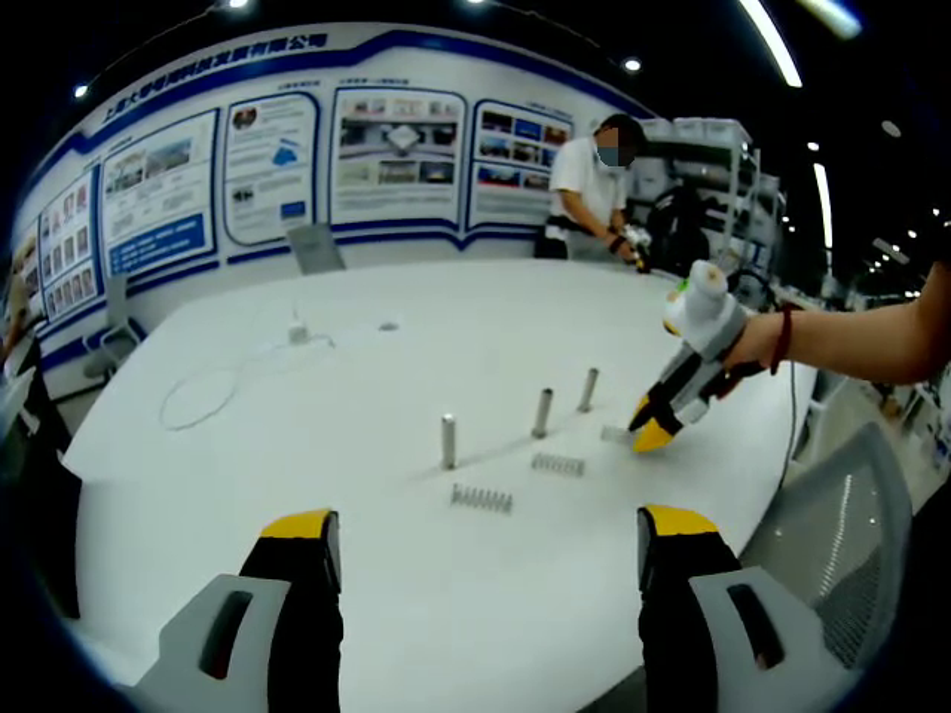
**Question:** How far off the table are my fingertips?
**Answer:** 12.3 centimetres

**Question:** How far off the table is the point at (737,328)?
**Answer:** 16.8 centimetres

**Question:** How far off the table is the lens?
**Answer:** 23.0 centimetres

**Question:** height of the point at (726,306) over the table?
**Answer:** 18.4 centimetres

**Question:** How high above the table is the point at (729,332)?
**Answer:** 16.3 centimetres

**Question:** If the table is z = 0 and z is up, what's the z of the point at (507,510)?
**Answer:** 0.0 centimetres

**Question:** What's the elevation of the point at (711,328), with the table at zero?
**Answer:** 16.2 centimetres

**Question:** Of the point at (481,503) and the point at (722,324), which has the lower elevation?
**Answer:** The point at (481,503)

